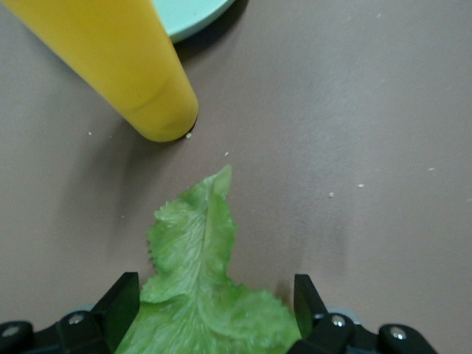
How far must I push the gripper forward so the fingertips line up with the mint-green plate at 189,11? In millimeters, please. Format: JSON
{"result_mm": 70}
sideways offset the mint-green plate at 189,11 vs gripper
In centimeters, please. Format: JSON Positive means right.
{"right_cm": -2.5}
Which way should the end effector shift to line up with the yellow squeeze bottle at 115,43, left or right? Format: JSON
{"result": "left"}
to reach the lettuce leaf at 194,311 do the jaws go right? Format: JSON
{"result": false}
